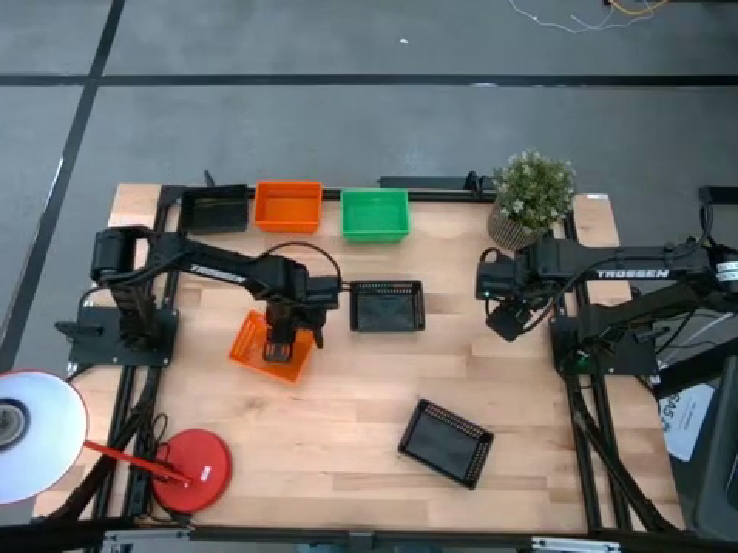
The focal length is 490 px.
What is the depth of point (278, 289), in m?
0.79
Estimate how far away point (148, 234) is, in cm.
70.8
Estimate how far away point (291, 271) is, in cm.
82.2
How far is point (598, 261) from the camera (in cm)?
70.5
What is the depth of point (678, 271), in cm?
66.6
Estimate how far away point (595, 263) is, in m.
0.70
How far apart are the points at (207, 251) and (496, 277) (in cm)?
45.3
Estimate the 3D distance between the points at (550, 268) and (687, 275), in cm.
17.4
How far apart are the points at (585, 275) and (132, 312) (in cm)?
74.2
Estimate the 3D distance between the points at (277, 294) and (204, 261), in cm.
13.4
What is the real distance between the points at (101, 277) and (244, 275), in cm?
19.9
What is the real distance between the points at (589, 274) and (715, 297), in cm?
16.5
